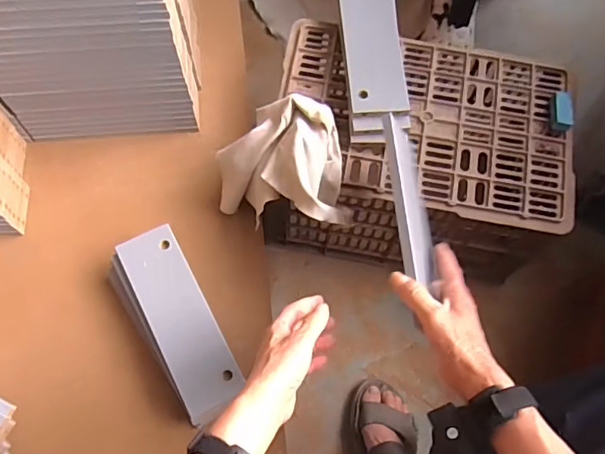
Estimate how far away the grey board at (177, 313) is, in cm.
67.4
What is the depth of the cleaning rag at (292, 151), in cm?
71.3
